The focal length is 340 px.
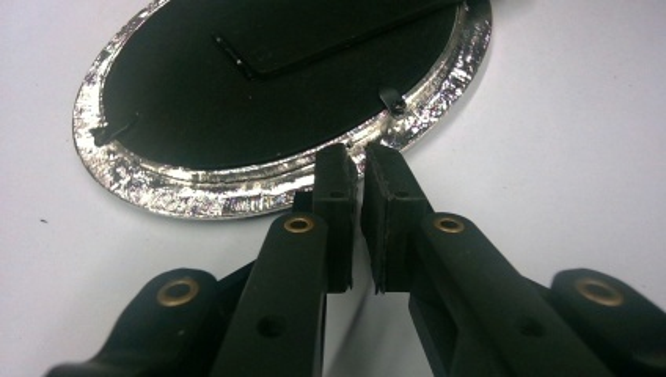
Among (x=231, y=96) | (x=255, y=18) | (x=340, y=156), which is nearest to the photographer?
(x=340, y=156)

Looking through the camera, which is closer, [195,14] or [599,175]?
[599,175]

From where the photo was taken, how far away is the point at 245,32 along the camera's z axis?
13.4 centimetres

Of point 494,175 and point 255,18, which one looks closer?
point 494,175

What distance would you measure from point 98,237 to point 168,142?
0.037 m

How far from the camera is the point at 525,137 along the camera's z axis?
0.402 ft

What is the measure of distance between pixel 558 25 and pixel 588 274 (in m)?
0.134

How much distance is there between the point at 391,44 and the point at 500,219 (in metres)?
0.074

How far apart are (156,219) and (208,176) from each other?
24 mm

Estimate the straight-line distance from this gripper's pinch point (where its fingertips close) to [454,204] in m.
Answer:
0.036

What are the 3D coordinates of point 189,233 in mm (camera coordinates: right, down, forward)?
(-46, 14, 108)

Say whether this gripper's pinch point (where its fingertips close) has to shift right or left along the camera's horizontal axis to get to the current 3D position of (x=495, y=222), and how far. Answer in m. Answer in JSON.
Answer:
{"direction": "right", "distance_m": 0.047}

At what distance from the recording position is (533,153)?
11.9cm

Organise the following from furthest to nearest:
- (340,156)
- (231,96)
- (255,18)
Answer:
(255,18)
(231,96)
(340,156)

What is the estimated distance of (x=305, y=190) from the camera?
0.332 feet

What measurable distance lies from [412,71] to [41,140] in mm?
137

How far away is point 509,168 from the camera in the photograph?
117mm

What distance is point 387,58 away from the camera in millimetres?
125

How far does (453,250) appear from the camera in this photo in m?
0.065

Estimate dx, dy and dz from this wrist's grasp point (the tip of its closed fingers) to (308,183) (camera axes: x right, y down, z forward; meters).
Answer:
(-0.012, 0.003, -0.006)

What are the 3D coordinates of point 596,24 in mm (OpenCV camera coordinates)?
(115, -72, 148)

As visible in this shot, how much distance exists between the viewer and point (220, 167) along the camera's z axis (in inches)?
4.10

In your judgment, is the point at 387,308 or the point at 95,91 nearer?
the point at 387,308

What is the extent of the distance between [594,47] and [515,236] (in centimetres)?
9.8

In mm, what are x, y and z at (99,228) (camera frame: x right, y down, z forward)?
(-75, 13, 108)

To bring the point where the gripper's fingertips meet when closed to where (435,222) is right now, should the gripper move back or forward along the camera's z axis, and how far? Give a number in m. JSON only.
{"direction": "back", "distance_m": 0.034}

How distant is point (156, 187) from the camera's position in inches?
4.36
